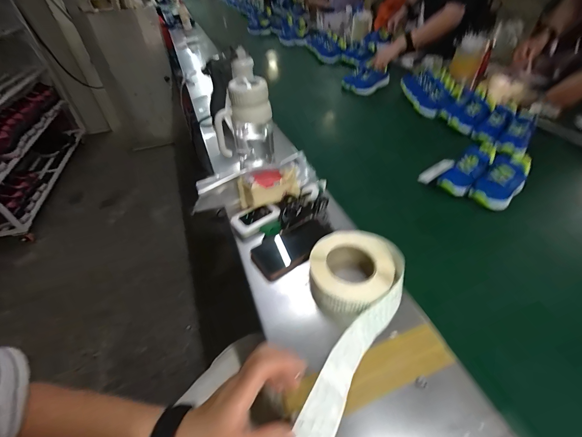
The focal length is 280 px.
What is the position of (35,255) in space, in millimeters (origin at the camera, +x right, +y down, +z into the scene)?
(-1393, 199, 1522)

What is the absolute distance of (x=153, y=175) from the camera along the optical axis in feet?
5.851

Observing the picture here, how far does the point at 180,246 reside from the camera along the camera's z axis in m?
1.633

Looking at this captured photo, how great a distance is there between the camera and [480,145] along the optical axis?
727 mm

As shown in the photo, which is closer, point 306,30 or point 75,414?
point 75,414

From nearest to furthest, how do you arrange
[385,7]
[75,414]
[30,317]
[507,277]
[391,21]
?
[75,414]
[507,277]
[30,317]
[391,21]
[385,7]

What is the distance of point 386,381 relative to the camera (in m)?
0.375

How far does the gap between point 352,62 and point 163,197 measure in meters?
1.353

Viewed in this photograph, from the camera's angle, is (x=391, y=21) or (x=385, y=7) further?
(x=385, y=7)

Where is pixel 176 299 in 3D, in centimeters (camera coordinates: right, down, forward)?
(-54.4, 38.7, 133.0)

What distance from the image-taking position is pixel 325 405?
12.13 inches

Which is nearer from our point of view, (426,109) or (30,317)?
(426,109)

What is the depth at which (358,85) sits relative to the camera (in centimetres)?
122.5

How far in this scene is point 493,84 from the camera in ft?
3.421

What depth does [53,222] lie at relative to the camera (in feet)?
5.242

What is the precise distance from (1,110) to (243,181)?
65.91 inches

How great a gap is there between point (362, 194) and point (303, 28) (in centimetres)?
163.0

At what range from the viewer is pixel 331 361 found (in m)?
0.356

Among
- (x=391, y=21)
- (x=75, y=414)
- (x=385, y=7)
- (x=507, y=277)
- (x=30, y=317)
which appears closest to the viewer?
(x=75, y=414)

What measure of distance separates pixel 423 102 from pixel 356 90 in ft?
1.068

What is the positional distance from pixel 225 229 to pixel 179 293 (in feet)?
1.375

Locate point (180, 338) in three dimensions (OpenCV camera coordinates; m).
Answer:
(-0.454, 0.494, 1.148)

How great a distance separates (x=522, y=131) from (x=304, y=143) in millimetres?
1431
